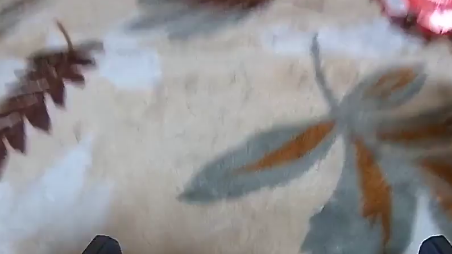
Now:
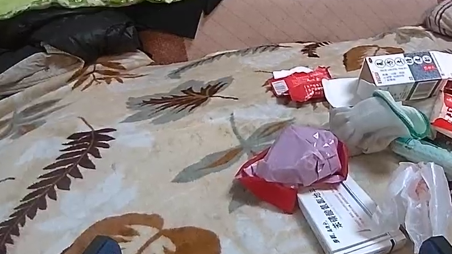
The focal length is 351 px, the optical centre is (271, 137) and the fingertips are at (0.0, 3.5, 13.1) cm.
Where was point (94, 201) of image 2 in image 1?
[28, 219]
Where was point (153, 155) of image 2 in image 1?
[152, 115]
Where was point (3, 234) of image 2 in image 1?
out of view
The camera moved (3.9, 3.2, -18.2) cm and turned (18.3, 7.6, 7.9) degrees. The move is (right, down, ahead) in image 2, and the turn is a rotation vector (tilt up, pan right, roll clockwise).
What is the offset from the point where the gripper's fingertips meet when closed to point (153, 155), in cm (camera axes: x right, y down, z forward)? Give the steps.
In image 1: (152, 115)
Lens distortion: small
Without the rotation = (152, 115) rotated by (-18.3, -7.6, -7.9) degrees = (97, 253)
Parallax in y = 253 - 155 = 98 px
Pixels from centre = 253 - 137 = 116 px
Depth = (focal length · move down - pixels from centre · move ahead) / parallax = (351 · 3.2 - 116 · (-18.2)) / 98 = (1123.2 - (-2111.2)) / 98 = 3234.4 / 98 = 33.0 cm
Right of the camera ≈ -11.6 cm
Down from the camera ≈ 1.8 cm
Offset = (right, down, depth) - fingertips = (-11.6, 1.8, 33.0) - (0.0, 3.5, 13.1) = (-11.6, -1.7, 19.9) cm
Between the fingers? no
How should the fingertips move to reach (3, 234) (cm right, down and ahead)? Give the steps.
In image 1: out of view, so can't triangulate
Depth by eye ≈ 22.0 cm
Right of the camera ≈ -22.3 cm
Down from the camera ≈ 8.1 cm
Offset = (right, down, depth) - fingertips = (-22.3, 8.1, 22.0) - (0.0, 3.5, 13.1) = (-22.3, 4.6, 8.9) cm
Between the fingers? no
